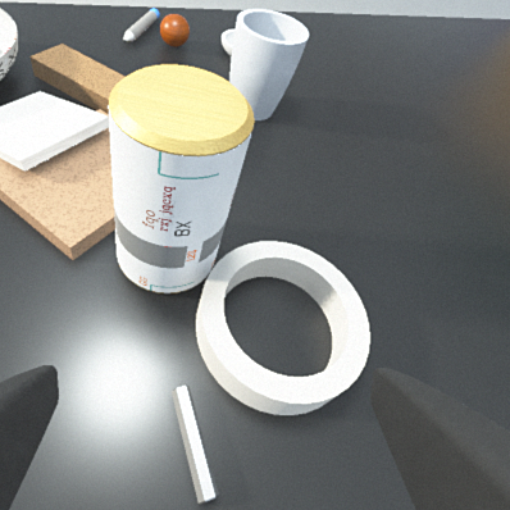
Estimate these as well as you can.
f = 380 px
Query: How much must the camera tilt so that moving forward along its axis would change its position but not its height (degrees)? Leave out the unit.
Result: 52
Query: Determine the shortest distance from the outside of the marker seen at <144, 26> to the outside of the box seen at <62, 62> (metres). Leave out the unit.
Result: 0.069
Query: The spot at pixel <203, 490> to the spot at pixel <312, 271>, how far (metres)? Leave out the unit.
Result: 0.135
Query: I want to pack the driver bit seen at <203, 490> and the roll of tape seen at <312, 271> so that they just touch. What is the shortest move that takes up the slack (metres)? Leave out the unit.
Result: 0.015
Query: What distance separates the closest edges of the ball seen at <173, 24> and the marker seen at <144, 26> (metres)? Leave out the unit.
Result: 0.023
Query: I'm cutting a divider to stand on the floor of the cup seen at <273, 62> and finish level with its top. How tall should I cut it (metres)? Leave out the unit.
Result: 0.081
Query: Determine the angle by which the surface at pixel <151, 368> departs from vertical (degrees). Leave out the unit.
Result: 90
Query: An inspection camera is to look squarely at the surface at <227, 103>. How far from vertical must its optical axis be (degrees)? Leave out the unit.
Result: 0
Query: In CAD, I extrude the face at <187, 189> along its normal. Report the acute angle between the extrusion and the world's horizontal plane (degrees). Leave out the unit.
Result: 0
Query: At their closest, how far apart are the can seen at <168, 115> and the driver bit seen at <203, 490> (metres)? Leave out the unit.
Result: 0.057
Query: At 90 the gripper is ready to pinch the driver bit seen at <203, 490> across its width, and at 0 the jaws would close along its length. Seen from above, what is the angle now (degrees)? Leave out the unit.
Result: 71
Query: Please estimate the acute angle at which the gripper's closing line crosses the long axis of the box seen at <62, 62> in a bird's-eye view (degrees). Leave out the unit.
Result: 31
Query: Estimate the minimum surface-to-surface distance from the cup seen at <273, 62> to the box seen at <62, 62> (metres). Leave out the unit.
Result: 0.079
